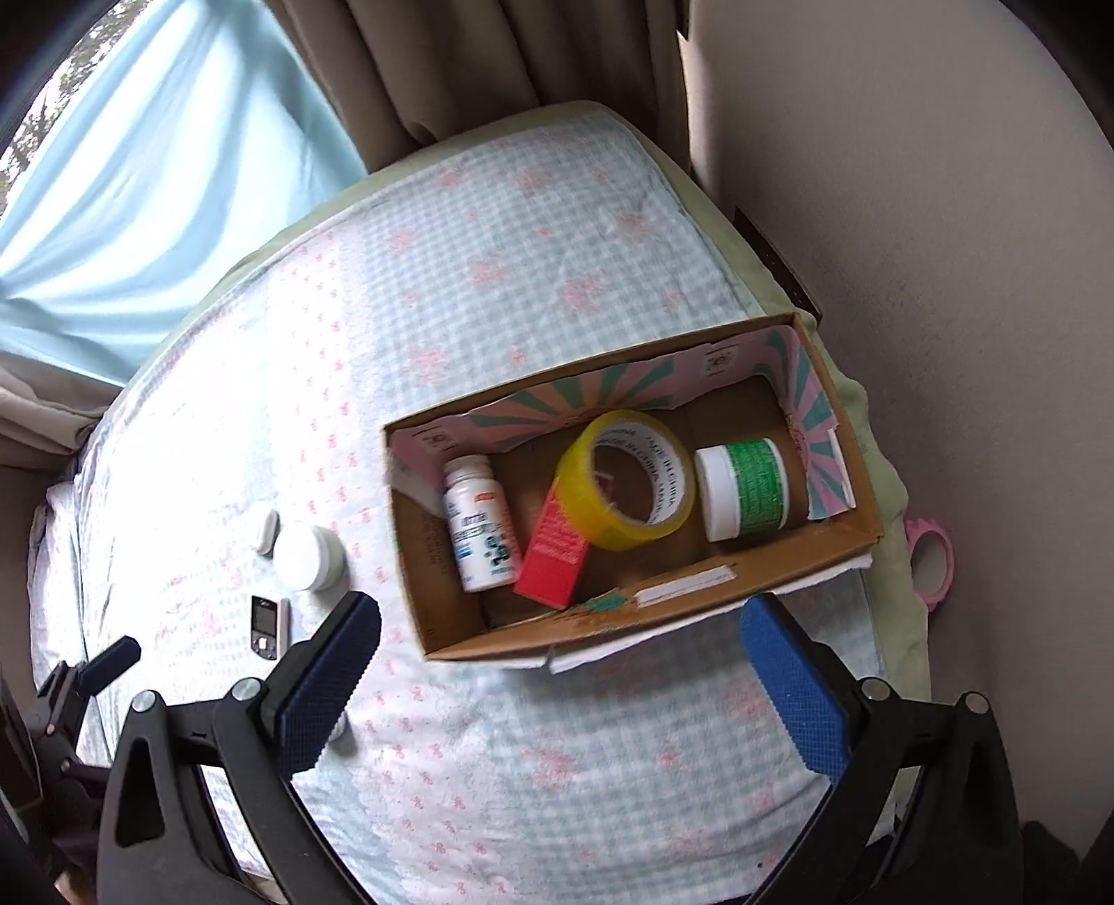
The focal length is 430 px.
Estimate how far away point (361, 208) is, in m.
0.484
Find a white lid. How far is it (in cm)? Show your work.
Pixel: (714, 466)
Edges: (712, 447), (725, 539)
Size in pixels = √((725 - 712)² + (539 - 447)²) = 93 px
Physical size ≈ 6.5 cm
Distance = focal length · physical size / size in pixels = 430 · 6.5 / 93 = 30.1 cm
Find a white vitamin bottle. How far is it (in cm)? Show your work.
Pixel: (485, 548)
Edges: (461, 457), (495, 587)
Size in pixels = √((495 - 461)² + (587 - 457)²) = 134 px
Physical size ≈ 10.8 cm
Distance = focal length · physical size / size in pixels = 430 · 10.8 / 134 = 34.7 cm
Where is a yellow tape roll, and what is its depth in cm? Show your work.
Pixel: (632, 431)
Edges: (578, 532), (674, 436)
Size in pixels = √((674 - 578)² + (532 - 436)²) = 136 px
Physical size ≈ 10.3 cm
Distance = focal length · physical size / size in pixels = 430 · 10.3 / 136 = 32.6 cm
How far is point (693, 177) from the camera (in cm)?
67.7
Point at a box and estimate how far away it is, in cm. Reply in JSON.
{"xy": [686, 381], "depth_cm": 31.3}
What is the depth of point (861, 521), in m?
0.232
